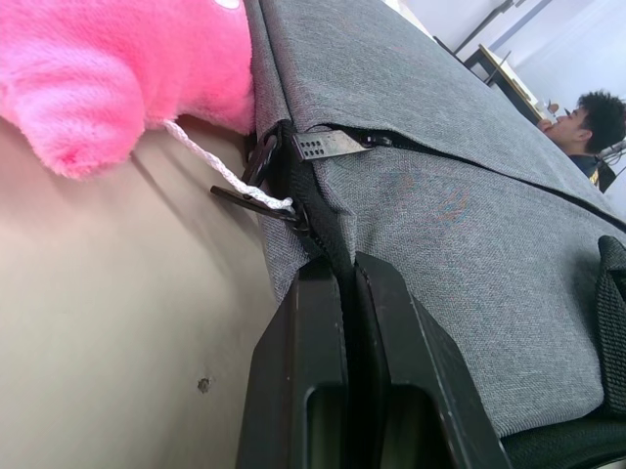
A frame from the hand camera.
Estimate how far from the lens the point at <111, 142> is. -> It's roughly 0.085 meters from the lens.
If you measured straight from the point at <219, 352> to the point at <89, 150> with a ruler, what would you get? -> About 0.053 meters, straight-line.
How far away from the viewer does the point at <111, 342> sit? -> About 0.081 meters from the camera.
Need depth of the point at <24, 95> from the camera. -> Roughly 0.072 meters.
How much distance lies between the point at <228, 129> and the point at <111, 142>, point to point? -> Best guess: 0.048 meters.
